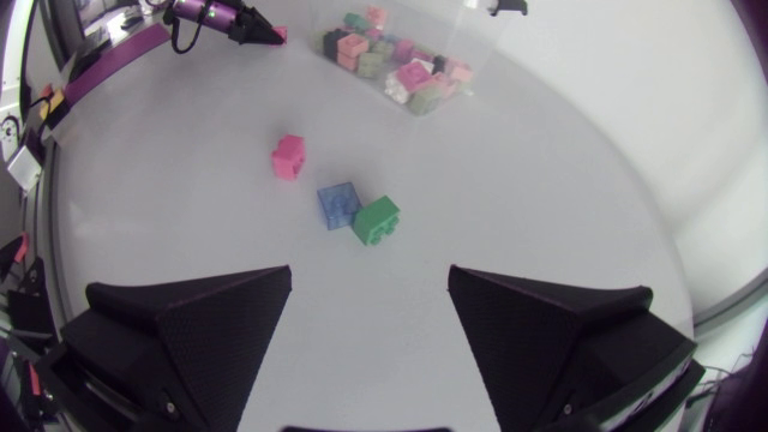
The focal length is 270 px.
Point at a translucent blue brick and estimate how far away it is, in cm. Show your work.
Pixel: (340, 202)
Endpoints: (335, 186), (346, 224)
Size in pixels = √((346 - 335)² + (224 - 186)²) = 40 px
True size ≈ 3.4 cm
Distance from the camera = focal length · true size / size in pixels = 270 · 3.4 / 40 = 22.9 cm
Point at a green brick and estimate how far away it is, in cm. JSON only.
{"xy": [425, 101], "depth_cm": 30.9}
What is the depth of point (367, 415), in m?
0.159
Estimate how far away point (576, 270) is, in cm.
25.0
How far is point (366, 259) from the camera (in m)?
0.228
